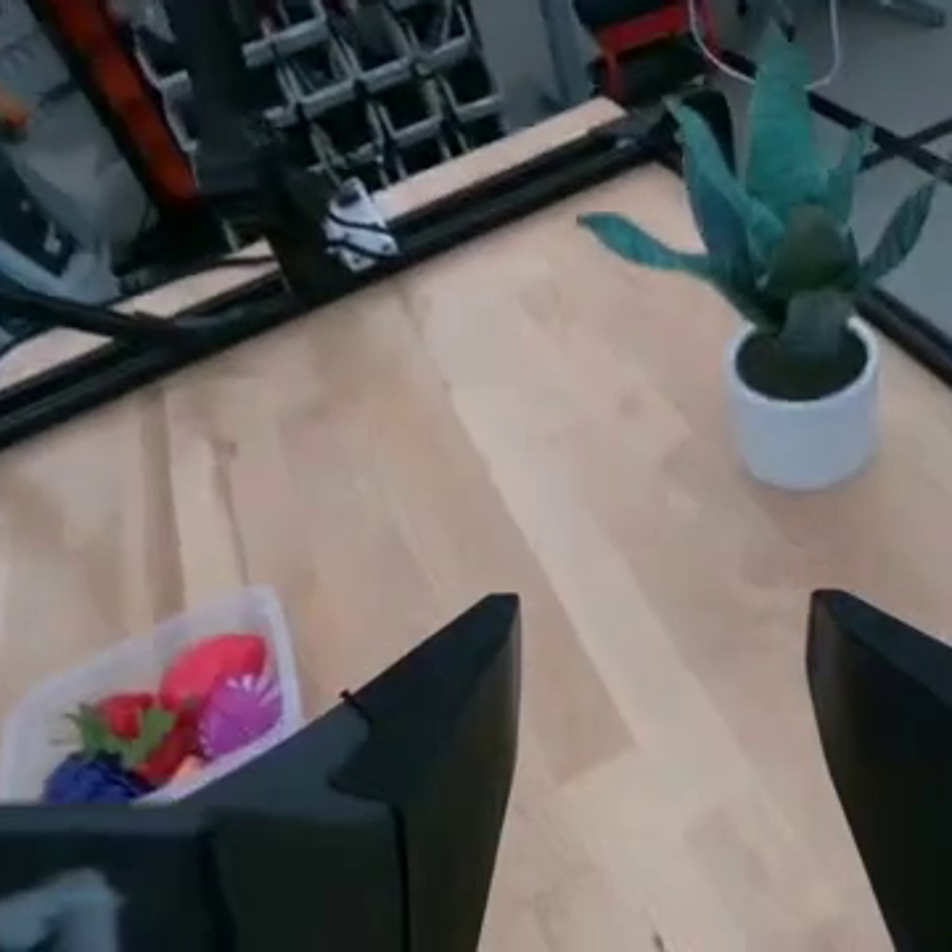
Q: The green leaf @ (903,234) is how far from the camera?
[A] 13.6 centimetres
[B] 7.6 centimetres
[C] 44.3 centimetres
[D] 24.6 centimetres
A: C
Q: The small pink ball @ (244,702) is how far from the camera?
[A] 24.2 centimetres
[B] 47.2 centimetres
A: B
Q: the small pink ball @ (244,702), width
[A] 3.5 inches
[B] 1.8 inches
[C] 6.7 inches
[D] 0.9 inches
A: B
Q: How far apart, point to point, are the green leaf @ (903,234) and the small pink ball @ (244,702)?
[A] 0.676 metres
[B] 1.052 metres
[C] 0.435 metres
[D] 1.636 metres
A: C
